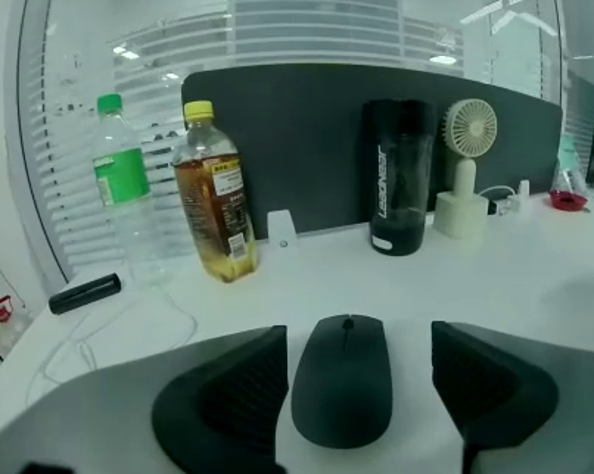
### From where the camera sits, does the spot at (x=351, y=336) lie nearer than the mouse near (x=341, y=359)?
No

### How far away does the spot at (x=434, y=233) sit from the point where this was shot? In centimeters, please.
It's 30.3 centimeters away.

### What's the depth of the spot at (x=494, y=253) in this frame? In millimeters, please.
Somewhere near 221 millimeters.

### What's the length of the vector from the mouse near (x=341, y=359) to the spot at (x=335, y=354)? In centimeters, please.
Roughly 0.7 centimeters in a straight line.

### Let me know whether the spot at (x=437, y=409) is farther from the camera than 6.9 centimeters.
Yes

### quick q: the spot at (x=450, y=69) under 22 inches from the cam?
Yes

